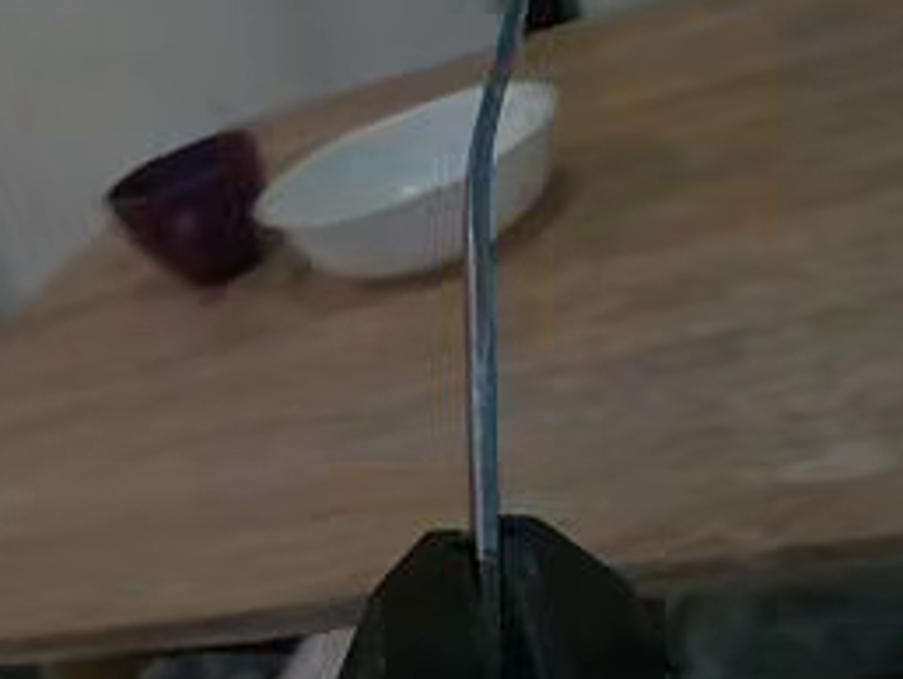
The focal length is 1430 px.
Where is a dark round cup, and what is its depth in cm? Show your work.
Position in the image: (183, 204)
Endpoints: (138, 243), (260, 189)
Apparent span = sqrt((260 - 138)^2 + (243 - 189)^2) = 133 px
True span: about 6.8 cm
Depth = focal length * true span / apparent span = 1430 * 6.8 / 133 = 73.1 cm
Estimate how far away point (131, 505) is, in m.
0.549
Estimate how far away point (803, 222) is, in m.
0.530
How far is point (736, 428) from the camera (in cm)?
42.1
